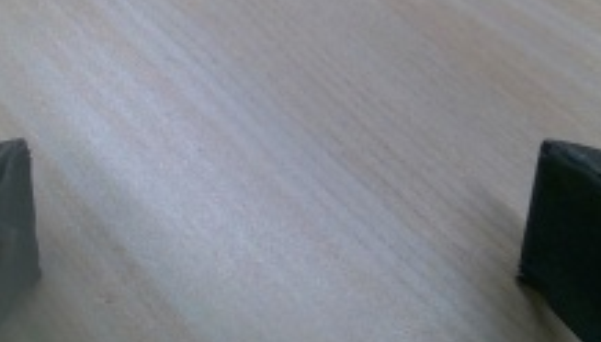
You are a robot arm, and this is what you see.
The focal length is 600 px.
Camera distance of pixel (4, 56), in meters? Maybe 0.116 m.
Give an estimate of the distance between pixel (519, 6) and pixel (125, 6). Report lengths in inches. Somewhere around 3.4 in.
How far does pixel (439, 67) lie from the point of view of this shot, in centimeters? It's 12.6 cm away.
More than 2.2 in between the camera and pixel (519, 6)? Yep
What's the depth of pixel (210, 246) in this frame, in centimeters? About 10.4 cm from the camera.
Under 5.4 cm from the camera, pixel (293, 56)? Nope
